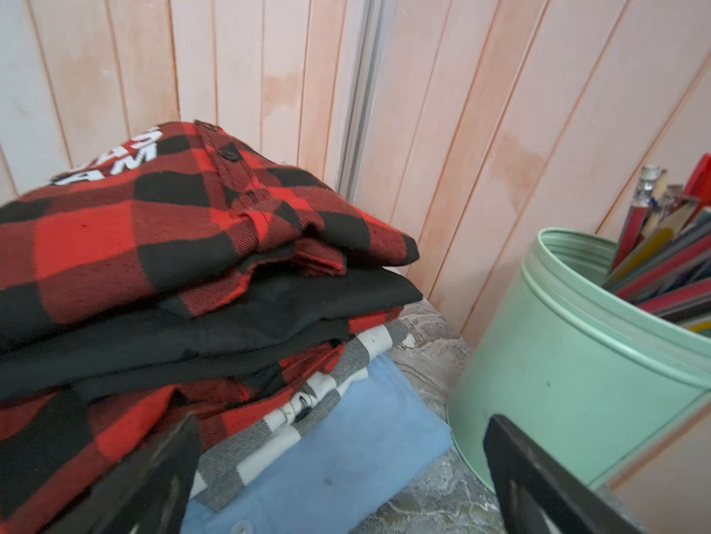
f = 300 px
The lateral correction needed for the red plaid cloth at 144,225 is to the left.
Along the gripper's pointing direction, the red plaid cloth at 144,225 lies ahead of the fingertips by 0.083 meters.
